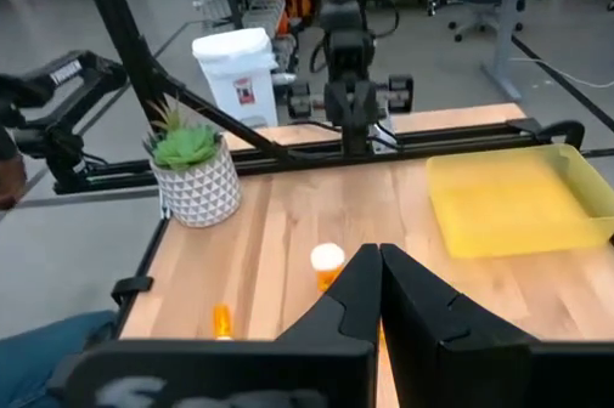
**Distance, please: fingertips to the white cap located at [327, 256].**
43.0 cm.

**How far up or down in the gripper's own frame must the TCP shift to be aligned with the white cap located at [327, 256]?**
21.4 cm down.

